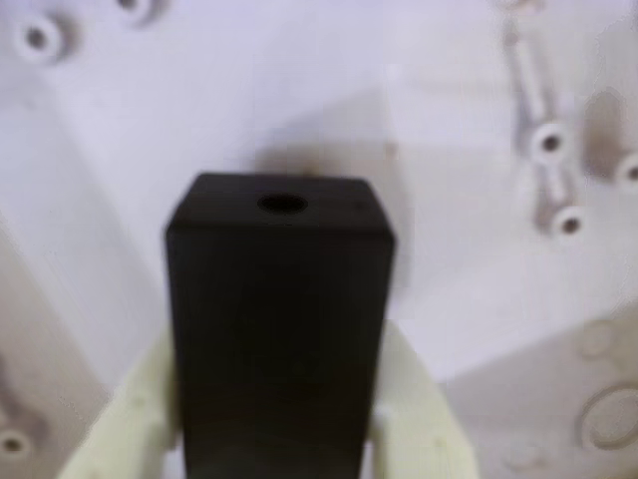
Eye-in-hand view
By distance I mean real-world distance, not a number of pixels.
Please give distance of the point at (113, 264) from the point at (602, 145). 59 mm.
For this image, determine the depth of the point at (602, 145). 99 mm.
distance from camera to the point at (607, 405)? 110 mm.
